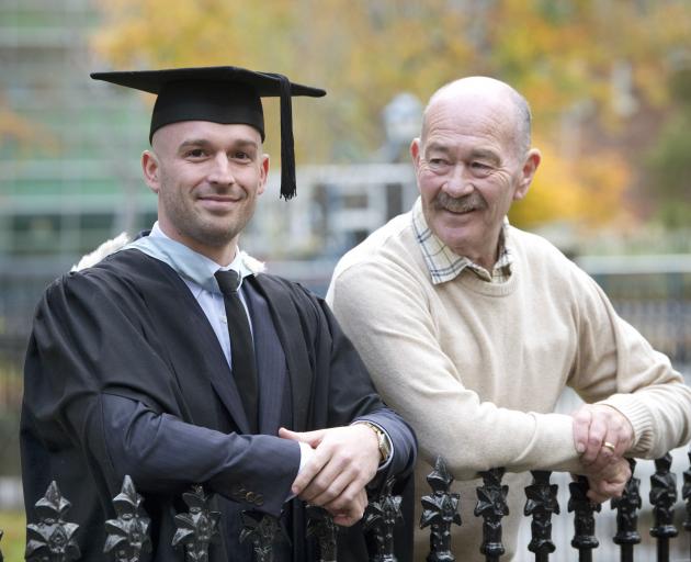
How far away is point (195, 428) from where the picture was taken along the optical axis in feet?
17.3

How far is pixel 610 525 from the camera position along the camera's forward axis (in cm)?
1879

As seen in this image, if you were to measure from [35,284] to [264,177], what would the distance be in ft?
101

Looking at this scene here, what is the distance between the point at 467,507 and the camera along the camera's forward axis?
6.80 meters

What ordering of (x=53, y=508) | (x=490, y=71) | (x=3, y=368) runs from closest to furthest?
(x=53, y=508)
(x=3, y=368)
(x=490, y=71)

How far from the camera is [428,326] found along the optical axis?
658cm

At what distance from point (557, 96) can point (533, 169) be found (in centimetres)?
2770

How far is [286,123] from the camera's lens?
6339mm

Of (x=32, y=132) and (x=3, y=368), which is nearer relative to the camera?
(x=3, y=368)

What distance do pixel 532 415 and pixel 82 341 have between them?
1.57m

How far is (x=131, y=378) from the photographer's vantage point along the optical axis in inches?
210

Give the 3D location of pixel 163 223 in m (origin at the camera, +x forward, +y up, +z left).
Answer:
(6.02, 0.16, 0.49)

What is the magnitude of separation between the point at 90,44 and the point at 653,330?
19445mm

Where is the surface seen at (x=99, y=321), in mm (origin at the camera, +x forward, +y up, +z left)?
(5475, -99, 608)

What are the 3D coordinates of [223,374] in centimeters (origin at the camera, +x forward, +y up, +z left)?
(572, -24, 32)

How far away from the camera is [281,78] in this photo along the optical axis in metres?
6.17

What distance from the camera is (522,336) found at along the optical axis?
6.97 metres

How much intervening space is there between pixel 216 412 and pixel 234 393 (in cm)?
9

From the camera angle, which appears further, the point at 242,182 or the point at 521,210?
the point at 521,210

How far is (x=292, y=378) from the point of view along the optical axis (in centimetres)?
595

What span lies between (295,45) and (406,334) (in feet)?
98.1

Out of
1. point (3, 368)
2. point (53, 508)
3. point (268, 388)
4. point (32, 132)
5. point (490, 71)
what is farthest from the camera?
point (32, 132)

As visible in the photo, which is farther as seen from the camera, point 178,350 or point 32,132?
point 32,132
